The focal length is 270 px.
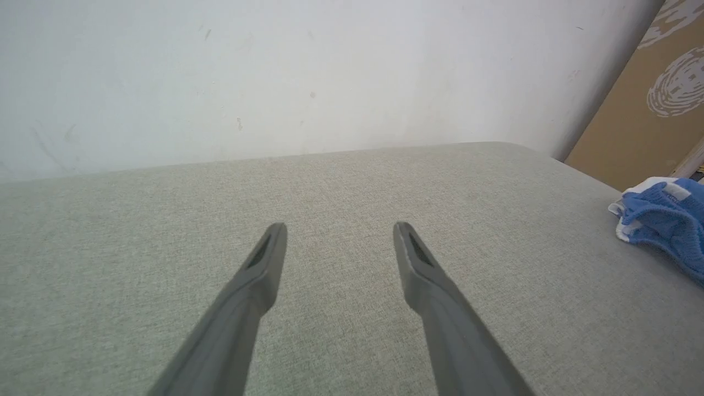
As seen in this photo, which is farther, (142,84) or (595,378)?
(142,84)

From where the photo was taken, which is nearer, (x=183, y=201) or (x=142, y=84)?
(x=183, y=201)

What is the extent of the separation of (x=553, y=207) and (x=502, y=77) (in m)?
0.447

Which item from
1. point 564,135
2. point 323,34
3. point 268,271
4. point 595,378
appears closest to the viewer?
point 268,271

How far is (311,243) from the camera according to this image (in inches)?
7.99

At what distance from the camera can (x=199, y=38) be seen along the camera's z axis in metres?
0.359

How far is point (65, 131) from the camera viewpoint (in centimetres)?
35.4

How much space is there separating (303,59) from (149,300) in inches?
15.48

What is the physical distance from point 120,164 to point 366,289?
1.446ft

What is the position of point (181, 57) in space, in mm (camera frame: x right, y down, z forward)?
(-229, -186, 363)

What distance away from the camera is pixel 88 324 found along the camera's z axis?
0.135 metres

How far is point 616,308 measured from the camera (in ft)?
0.639

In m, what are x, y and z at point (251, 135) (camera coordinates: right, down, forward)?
(-0.167, -0.100, 0.466)

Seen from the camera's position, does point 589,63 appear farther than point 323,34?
Yes

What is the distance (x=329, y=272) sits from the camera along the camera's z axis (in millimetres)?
183

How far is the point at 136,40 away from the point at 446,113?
22.67 inches

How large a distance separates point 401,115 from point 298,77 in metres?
0.236

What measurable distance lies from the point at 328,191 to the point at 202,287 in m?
0.140

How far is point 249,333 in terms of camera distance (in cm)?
6.8

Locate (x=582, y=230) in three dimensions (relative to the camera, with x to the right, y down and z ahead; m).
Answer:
(0.246, 0.039, 0.275)

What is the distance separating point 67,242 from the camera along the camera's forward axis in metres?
0.179

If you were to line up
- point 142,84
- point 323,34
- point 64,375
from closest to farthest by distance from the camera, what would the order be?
point 64,375
point 142,84
point 323,34

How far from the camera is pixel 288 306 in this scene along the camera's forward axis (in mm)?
158
